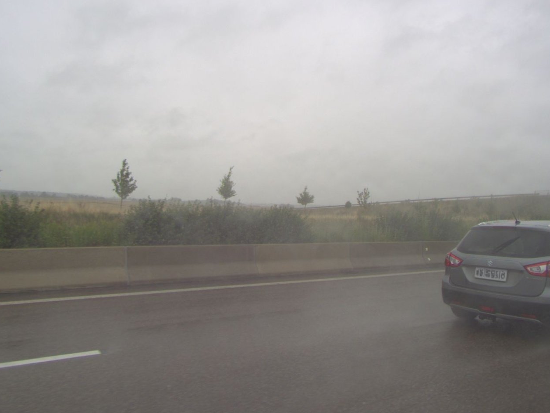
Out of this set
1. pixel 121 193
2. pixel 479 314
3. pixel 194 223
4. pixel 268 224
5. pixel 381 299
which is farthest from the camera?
pixel 121 193

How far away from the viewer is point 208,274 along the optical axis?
422 inches

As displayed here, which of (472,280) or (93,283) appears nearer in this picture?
(472,280)

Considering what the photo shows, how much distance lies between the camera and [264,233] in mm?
12391

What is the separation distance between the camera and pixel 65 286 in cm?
877

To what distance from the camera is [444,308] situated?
4615 millimetres

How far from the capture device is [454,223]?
4.94m

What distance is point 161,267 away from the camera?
10111 mm

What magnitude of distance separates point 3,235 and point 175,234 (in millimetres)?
3885

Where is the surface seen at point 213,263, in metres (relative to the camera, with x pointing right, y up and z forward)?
(-1.61, -1.40, 10.95)

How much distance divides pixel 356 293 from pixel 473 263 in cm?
123

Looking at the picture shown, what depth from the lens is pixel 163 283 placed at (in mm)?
10097

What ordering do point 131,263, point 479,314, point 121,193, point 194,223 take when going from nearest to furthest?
point 479,314
point 131,263
point 194,223
point 121,193

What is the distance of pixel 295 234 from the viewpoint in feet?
41.6

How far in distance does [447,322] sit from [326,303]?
4.36 feet

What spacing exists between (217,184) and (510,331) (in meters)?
36.6

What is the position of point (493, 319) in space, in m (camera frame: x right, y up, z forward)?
(2.18, -1.09, 4.52)

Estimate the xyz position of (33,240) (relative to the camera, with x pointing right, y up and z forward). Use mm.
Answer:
(-5132, -699, 8748)

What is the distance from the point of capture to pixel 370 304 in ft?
16.9

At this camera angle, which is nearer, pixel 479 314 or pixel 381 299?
pixel 479 314

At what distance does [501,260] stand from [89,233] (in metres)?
8.38

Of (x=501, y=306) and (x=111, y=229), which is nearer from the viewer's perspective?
(x=501, y=306)

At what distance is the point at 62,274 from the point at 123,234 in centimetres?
186
